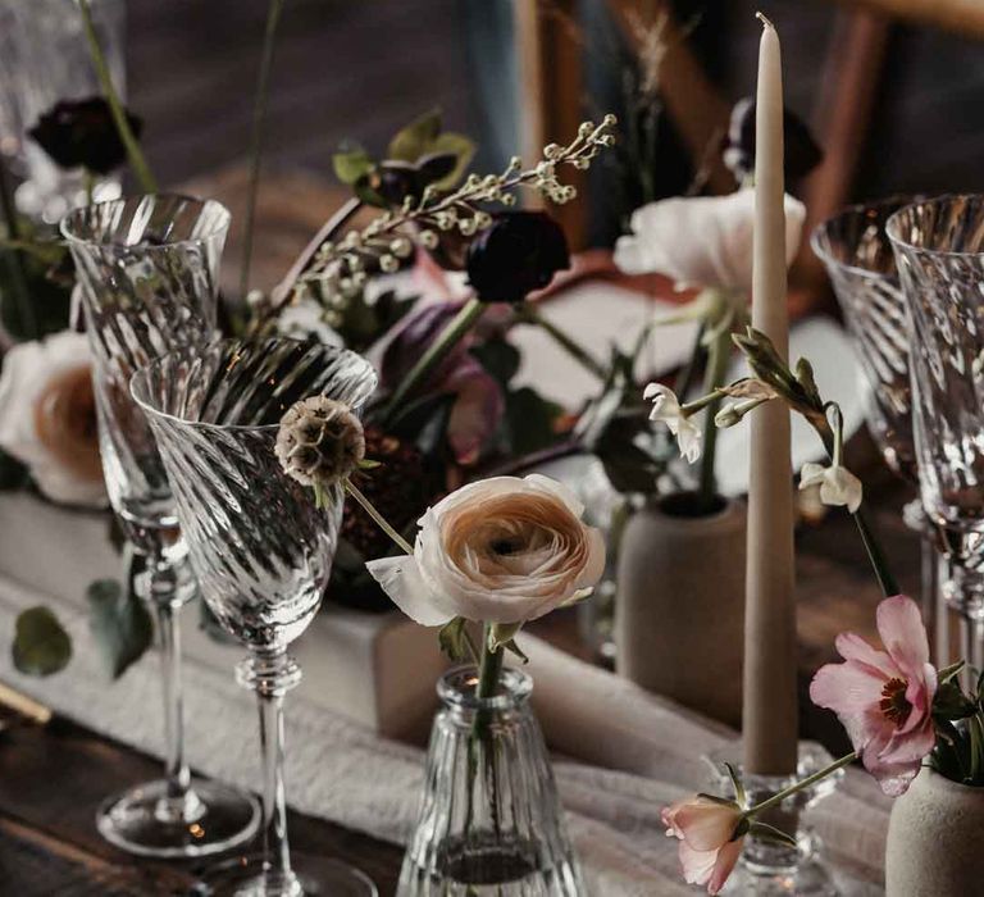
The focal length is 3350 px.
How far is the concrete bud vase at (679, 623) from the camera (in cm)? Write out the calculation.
Edges: (694, 491), (689, 708)
Actual size ≈ 9.2 cm
Apparent size = √((694 − 689)² + (708 − 491)²) = 217 px
Depth = focal length × actual size ÷ apparent size = 3350 × 9.2 ÷ 217 = 142.0 cm
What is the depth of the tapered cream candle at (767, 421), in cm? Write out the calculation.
Edges: (771, 23), (767, 775)
Actual size ≈ 27.6 cm
Apparent size = √((771 − 767)² + (775 − 23)²) = 752 px
Depth = focal length × actual size ÷ apparent size = 3350 × 27.6 ÷ 752 = 123.0 cm
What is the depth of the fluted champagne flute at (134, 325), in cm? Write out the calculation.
Edges: (146, 195), (179, 856)
Actual size ≈ 26.9 cm
Apparent size = √((179 − 146)² + (856 − 195)²) = 662 px
Depth = focal length × actual size ÷ apparent size = 3350 × 26.9 ÷ 662 = 136.1 cm
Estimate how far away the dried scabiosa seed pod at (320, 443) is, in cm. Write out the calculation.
Edges: (320, 395), (320, 491)
Actual size ≈ 3.3 cm
Apparent size = 491 − 395 = 96 px
Depth = focal length × actual size ÷ apparent size = 3350 × 3.3 ÷ 96 = 115.2 cm
